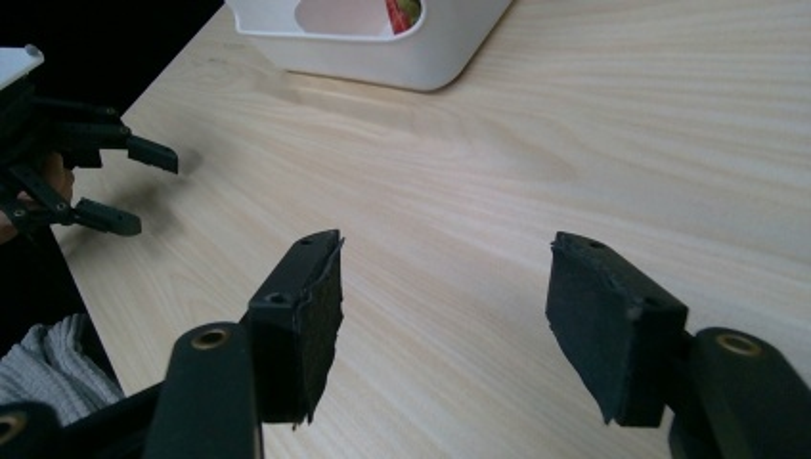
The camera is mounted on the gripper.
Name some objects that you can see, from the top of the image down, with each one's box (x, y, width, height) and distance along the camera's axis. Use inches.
1. white plastic basket: [226, 0, 287, 92], 9.9 in
2. gray knitted cloth: [0, 314, 124, 111], 12.8 in

